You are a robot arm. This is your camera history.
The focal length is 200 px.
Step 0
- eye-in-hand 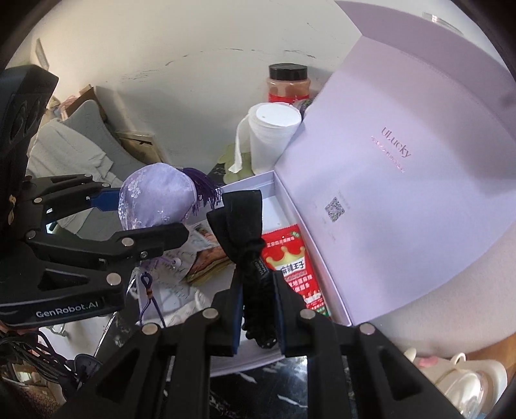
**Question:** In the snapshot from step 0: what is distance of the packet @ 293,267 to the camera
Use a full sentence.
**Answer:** The packet @ 293,267 lies at roughly 25.1 cm from the camera.

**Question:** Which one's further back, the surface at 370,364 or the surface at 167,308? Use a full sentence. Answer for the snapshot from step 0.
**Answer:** When the surface at 370,364 and the surface at 167,308 are compared by camera distance, the farther is the surface at 167,308.

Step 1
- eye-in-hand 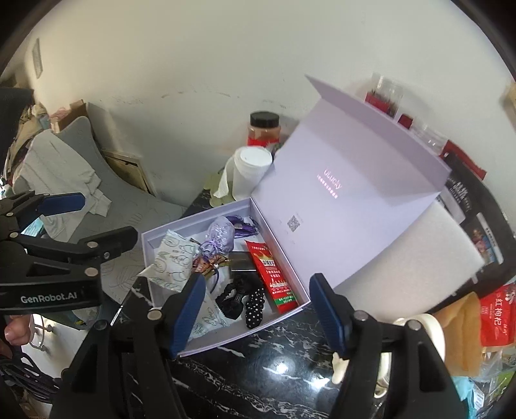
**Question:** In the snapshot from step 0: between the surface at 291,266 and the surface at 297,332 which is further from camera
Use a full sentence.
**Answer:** Of the pair the surface at 291,266 and the surface at 297,332, the one farther out is the surface at 291,266.

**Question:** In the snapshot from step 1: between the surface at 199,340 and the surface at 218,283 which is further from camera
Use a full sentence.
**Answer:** In terms of distance to the camera, between the surface at 199,340 and the surface at 218,283 the larger belongs to the surface at 218,283.

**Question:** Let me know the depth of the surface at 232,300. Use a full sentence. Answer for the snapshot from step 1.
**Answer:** The surface at 232,300 lies at roughly 31.3 cm from the camera.

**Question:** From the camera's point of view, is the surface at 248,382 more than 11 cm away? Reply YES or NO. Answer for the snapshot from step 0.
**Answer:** YES

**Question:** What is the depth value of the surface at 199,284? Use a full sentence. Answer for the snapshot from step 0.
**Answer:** The surface at 199,284 appears at a camera distance of 25.0 cm.

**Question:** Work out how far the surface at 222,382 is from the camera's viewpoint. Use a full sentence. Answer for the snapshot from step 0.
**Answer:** The surface at 222,382 sits 20.4 cm from the camera.

